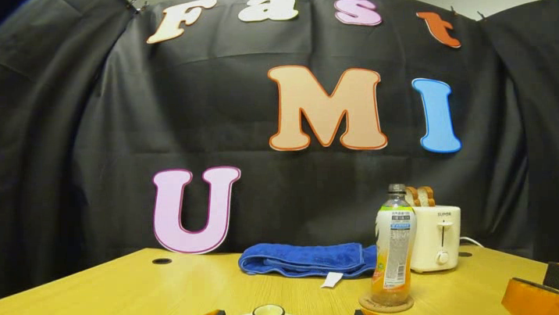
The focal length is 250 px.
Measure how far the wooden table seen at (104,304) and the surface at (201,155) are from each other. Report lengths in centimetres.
59.9 centimetres
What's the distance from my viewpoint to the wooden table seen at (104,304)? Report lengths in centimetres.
25.9 centimetres
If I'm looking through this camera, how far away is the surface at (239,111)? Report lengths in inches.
31.3 inches
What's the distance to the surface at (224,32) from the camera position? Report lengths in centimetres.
89.7 centimetres
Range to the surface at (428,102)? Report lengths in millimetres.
711 millimetres
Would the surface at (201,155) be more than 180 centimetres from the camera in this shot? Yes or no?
No
